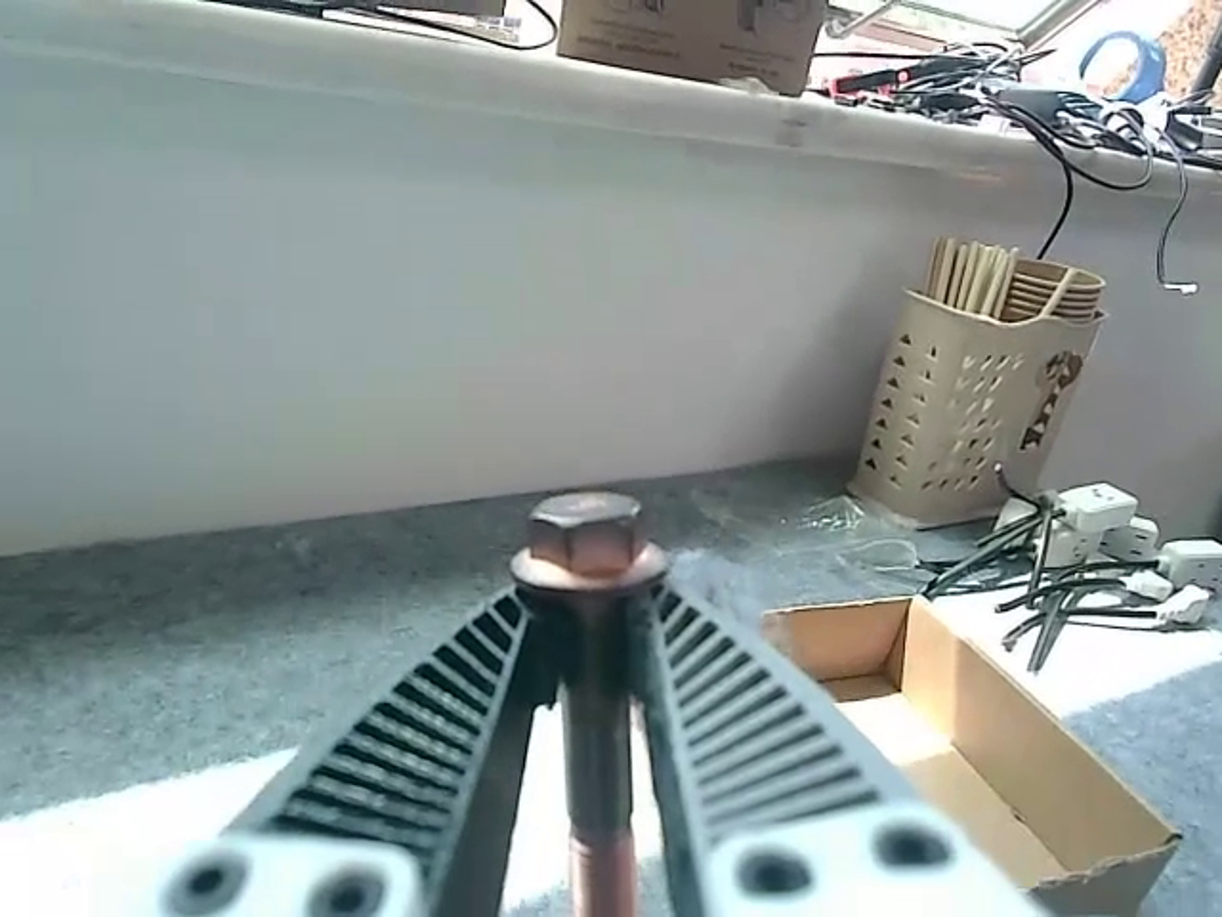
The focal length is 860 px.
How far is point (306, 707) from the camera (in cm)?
37.5
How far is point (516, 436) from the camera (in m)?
0.557
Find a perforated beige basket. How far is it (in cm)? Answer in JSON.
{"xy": [974, 396], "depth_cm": 59.6}
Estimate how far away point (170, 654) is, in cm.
39.2
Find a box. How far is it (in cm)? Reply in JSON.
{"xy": [1075, 839], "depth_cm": 34.9}
